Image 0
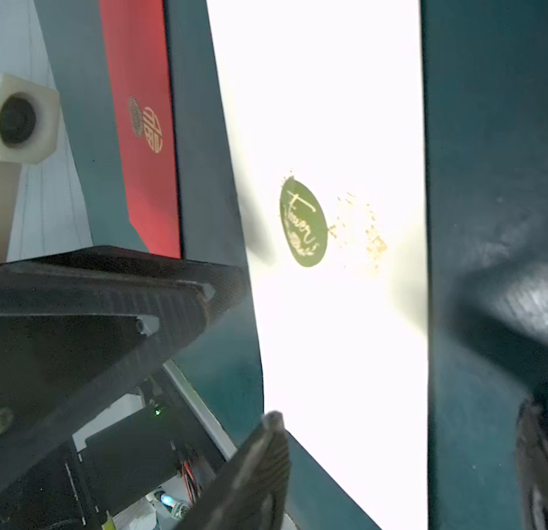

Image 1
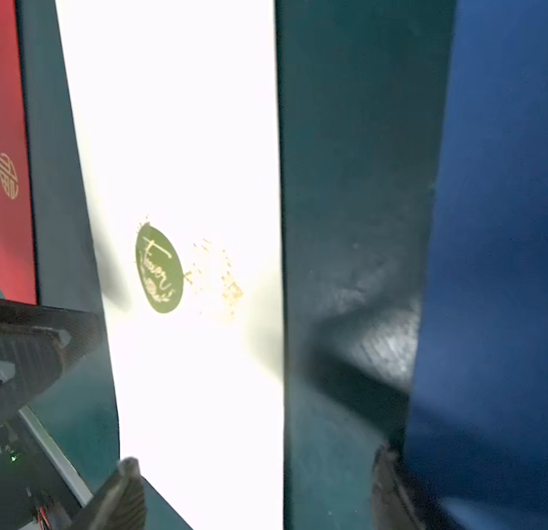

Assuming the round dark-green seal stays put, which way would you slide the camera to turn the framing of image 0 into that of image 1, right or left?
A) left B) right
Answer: B) right
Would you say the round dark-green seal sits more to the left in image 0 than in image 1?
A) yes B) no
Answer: B) no
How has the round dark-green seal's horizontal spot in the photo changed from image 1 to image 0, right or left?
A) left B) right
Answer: B) right
